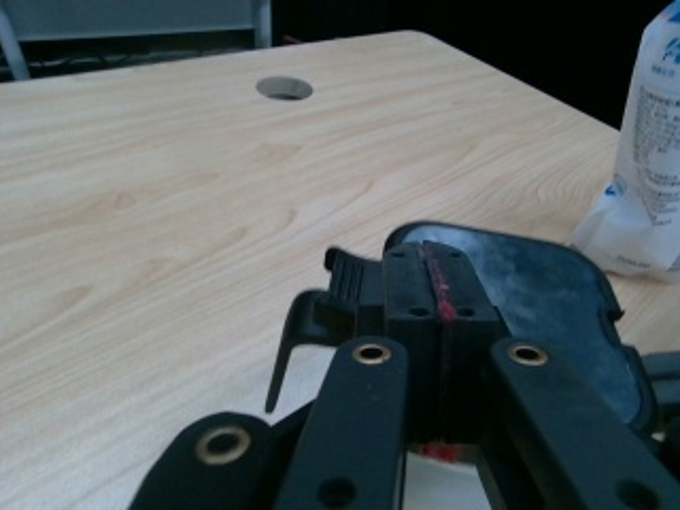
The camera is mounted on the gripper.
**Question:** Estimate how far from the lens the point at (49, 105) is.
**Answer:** 13.7 in

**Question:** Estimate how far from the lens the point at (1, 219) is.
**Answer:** 10.2 in

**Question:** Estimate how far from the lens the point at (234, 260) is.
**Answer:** 10.0 in

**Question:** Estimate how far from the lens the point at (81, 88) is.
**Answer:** 14.6 in

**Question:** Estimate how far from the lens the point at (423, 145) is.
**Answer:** 14.4 in

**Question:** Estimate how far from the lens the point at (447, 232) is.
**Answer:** 6.0 in

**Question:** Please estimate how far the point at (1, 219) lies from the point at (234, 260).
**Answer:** 5.0 in

